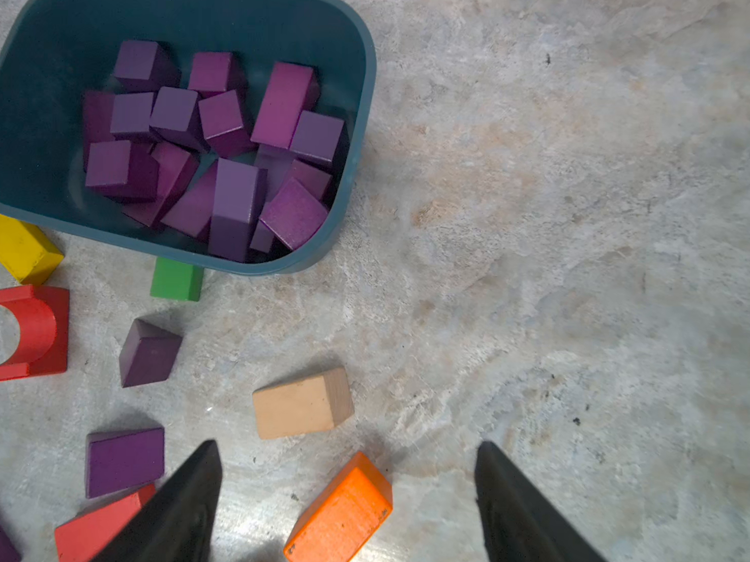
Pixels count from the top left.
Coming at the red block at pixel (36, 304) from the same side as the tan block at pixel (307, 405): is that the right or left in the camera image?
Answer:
right
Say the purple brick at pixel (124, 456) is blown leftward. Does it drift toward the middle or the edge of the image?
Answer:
the edge
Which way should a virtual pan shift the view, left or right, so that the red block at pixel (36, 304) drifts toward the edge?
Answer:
right
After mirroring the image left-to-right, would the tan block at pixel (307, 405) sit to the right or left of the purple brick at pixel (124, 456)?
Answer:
left
